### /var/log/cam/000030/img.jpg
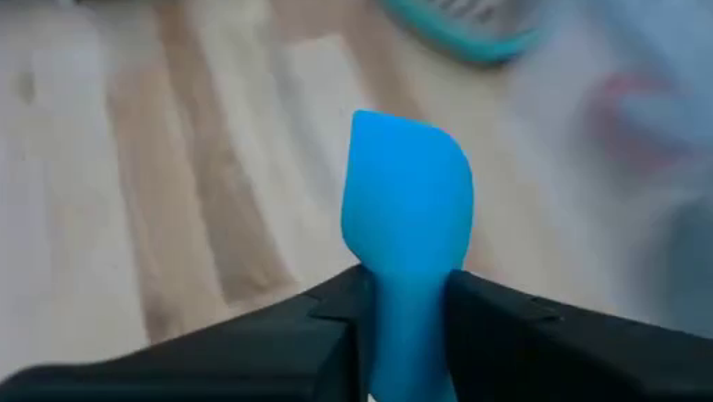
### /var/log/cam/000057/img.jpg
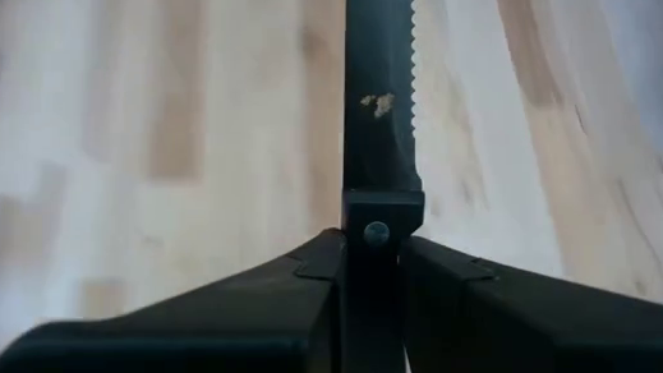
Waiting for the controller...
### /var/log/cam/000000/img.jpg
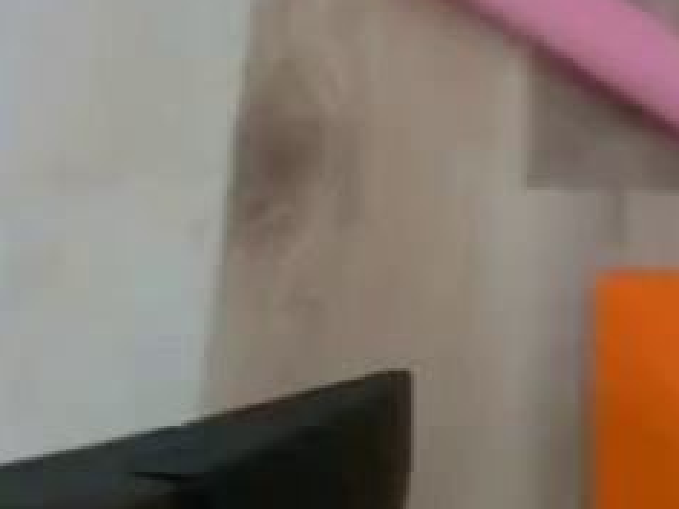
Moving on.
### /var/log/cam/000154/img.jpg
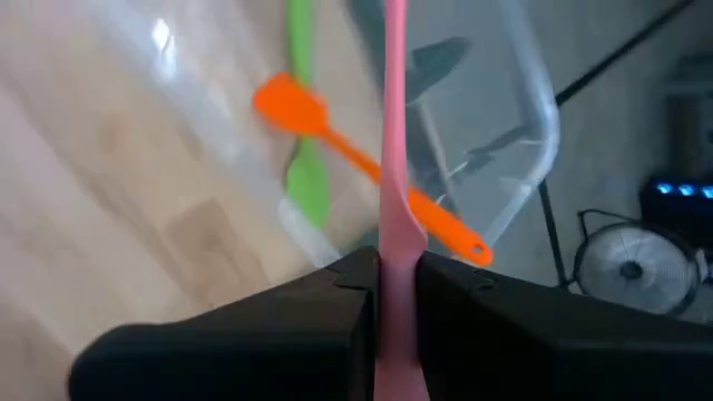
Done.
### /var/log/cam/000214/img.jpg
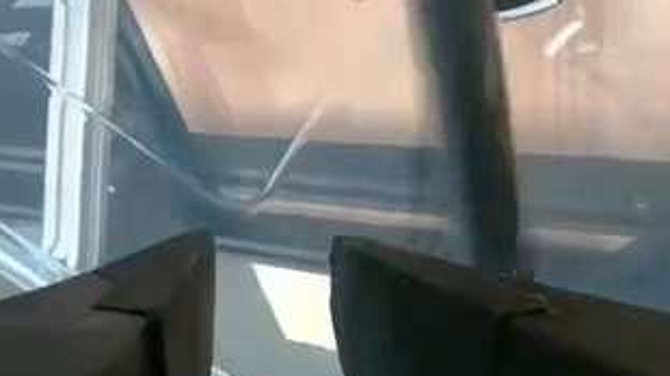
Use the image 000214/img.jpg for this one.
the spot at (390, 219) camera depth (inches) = 13.1
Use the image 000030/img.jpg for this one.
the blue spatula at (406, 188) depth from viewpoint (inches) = 3.8
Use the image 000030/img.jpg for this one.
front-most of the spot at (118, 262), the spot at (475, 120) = spot at (118, 262)
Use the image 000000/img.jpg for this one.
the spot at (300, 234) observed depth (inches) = 5.5
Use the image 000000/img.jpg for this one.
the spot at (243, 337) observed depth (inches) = 5.4
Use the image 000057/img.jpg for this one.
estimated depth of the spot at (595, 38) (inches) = 13.3
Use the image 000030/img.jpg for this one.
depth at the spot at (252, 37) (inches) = 13.7
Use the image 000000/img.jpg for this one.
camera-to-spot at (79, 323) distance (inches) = 5.7
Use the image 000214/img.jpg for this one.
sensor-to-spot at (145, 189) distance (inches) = 13.0
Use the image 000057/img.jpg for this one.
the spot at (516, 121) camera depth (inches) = 12.6
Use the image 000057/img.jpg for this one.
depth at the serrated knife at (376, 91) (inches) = 3.9
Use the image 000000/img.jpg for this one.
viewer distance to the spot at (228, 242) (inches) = 5.6
